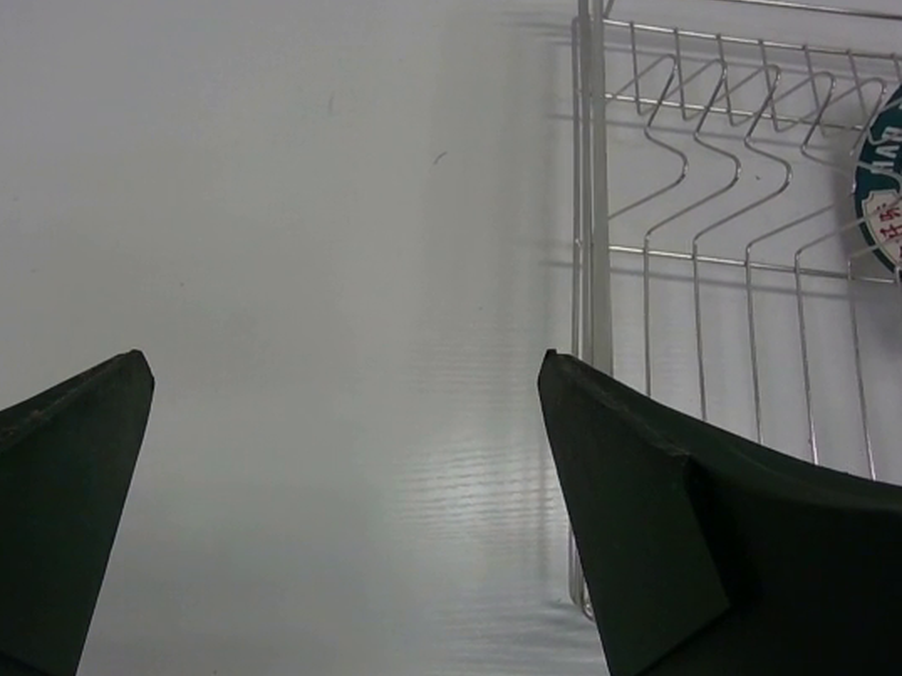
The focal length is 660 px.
Q1. The rack at column 736, row 69 sideways from the fingers: how far in centimeters? Leave out the unit. Positive means right.
A1. 26.9

Q2. How far past the fingertips, in the pointing direction, is the rack at column 736, row 69 in centimeters? Leave out the unit.
A2. 33.2

